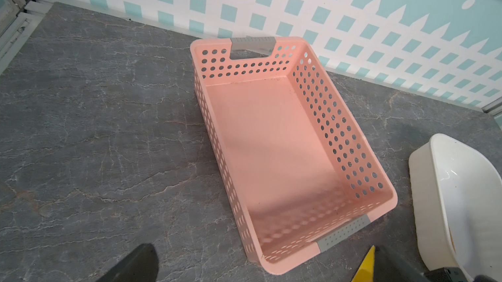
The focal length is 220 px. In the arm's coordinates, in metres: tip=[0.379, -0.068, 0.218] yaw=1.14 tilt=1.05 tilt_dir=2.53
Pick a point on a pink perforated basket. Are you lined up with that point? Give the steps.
Pink perforated basket: at (308, 184)
Spot straight below the gripper: (207, 273)
Error right in the image ≈ 0.144 m
Error up in the image ≈ 0.115 m
Image right, in the arm's axes = (cos(yaw), sin(yaw)) = (cos(1.14), sin(1.14)) = (0.418, 0.909)
Image up, in the arm's axes = (-sin(yaw), cos(yaw)) = (-0.909, 0.418)
Move = error right · image right + error up · image up = 0.144 · (0.418, 0.909) + 0.115 · (-0.909, 0.418) = (-0.044, 0.179) m
New position = tip + move = (0.379, -0.068) + (-0.044, 0.179) = (0.335, 0.111) m
Length of the move = √((-0.044)² + 0.179²) = 0.184 m
Lined up (within 0.02 m)? 0.184 ≥ 0.02, so no
